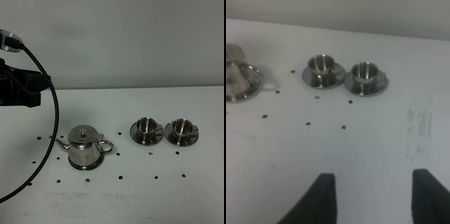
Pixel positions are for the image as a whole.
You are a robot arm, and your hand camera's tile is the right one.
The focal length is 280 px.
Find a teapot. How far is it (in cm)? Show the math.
Position in the image: (228, 72)
Endpoints: (238, 45), (238, 100)
Apparent size = 100 - 45 = 55 px
Physical size ≈ 10.7 cm
Depth = focal length * physical size / apparent size = 280 * 10.7 / 55 = 54.5 cm
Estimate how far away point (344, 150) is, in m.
0.485
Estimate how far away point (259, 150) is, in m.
0.486
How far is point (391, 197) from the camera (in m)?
0.424
